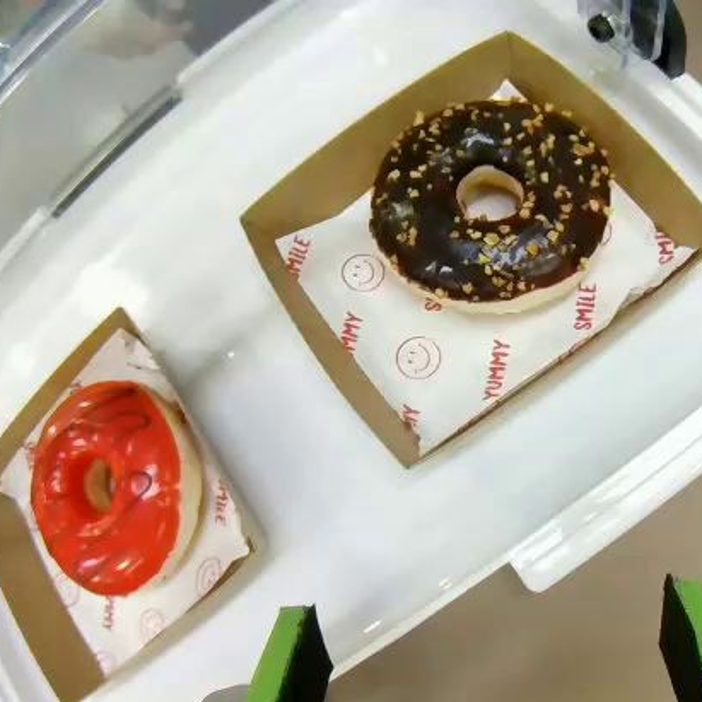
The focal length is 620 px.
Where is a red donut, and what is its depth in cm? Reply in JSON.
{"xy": [118, 485], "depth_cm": 23.5}
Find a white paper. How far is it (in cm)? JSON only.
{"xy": [118, 627], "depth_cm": 26.1}
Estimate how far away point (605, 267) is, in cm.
23.4
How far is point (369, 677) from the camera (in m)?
0.239
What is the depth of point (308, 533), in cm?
24.9
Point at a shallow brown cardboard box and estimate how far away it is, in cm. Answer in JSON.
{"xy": [333, 178], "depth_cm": 24.4}
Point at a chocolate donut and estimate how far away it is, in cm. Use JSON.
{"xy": [479, 265], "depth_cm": 21.2}
